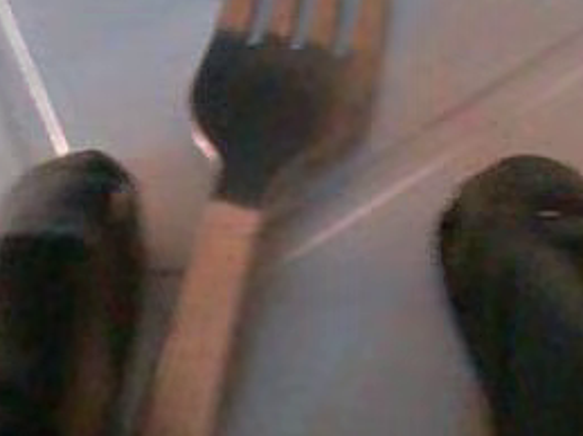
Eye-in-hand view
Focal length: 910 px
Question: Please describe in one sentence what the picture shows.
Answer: The picture is a blurry close-up of a fork above a pale surface marked with straight lines, with a dark gripper finger on either side of it.

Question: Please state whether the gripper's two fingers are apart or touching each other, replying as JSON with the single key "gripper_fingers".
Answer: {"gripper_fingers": "apart"}

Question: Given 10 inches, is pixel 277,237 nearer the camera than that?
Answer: Yes.

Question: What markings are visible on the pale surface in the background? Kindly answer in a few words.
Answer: Straight lines, resembling tile joints

